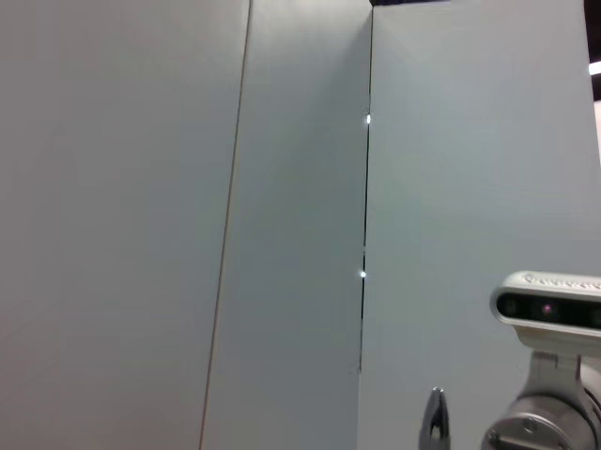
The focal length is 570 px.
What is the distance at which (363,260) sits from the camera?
102.7 cm

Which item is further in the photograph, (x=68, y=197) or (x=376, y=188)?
(x=376, y=188)

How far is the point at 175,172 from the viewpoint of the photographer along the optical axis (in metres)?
0.611

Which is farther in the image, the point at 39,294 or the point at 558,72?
the point at 558,72

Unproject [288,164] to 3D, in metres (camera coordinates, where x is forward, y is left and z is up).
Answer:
(0.822, 0.008, 0.091)

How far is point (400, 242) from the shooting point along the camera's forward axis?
102.0 cm

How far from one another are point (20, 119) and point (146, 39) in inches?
7.24

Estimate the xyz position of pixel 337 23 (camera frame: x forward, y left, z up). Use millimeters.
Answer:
(1025, -77, 364)

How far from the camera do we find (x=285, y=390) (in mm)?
761

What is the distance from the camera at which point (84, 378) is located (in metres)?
0.489

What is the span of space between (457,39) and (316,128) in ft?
1.296

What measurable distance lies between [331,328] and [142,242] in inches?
16.54

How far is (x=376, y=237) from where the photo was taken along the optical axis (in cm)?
103.7

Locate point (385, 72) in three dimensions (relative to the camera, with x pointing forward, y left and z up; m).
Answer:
(1.133, -0.180, 0.306)

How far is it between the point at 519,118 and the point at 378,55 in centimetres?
30.4

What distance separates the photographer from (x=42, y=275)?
0.465 meters

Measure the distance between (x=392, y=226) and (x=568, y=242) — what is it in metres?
0.285

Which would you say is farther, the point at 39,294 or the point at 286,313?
the point at 286,313

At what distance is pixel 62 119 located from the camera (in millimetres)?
498

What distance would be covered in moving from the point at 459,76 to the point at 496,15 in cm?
14.2

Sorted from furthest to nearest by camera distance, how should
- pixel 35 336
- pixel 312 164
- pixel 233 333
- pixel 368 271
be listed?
pixel 368 271 > pixel 312 164 > pixel 233 333 > pixel 35 336

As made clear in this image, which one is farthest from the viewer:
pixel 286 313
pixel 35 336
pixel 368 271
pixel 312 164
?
pixel 368 271

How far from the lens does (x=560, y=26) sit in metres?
1.053
